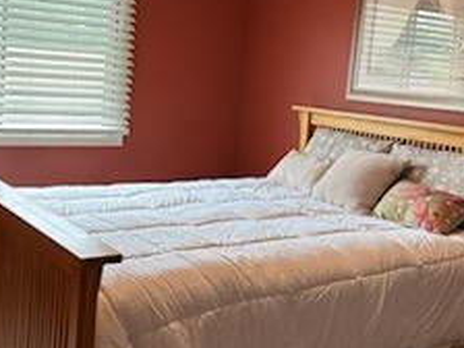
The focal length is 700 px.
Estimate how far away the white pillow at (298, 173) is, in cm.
372.7
